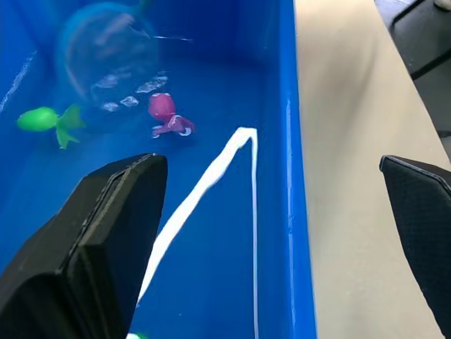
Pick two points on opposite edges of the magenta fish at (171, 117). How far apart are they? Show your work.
Real size: about 2.2 cm
Endpoints: (170, 96), (172, 131)
Size in pixels = sqrt((172 - 170)^2 + (131 - 96)^2) = 35 px
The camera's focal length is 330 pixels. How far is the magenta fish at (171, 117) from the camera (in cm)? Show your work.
Depth = focal length * real size / size in pixels = 330 * 2.2 / 35 = 20.7 cm
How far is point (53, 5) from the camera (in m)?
0.210
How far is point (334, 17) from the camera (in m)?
0.379
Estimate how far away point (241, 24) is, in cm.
23.5
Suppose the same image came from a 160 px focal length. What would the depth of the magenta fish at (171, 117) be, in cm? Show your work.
Depth = focal length * real size / size in pixels = 160 * 2.2 / 35 = 10.1 cm
